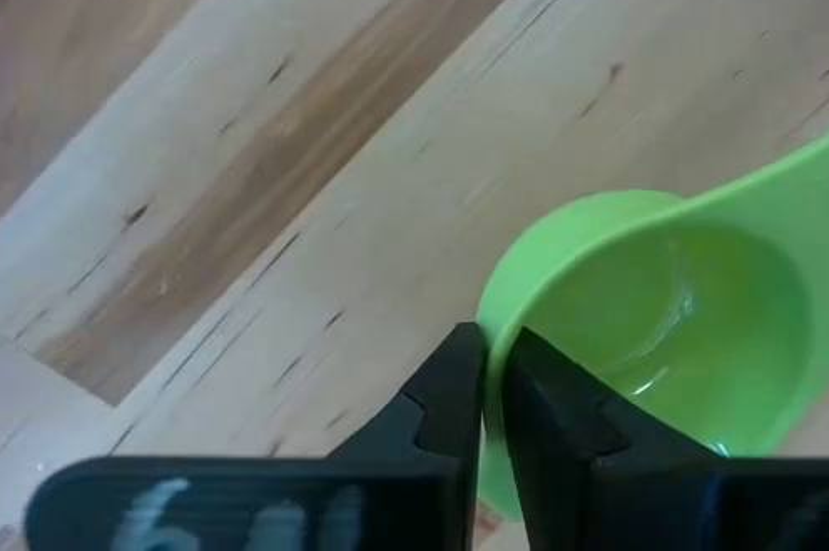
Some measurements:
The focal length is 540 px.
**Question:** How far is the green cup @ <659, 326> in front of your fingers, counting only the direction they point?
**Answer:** Around 1.6 cm.

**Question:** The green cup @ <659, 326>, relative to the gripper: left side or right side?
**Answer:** Right.

